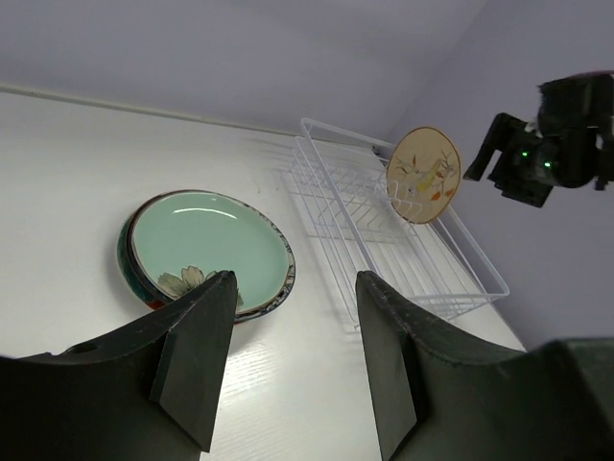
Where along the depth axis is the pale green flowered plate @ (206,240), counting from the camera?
It's about 50.2 cm away.
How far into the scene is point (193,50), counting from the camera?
Point (193,50) sits about 66.8 cm away.
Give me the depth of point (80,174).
Looks like 51.1 cm.
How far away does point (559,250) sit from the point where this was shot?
Estimated at 76.0 cm.
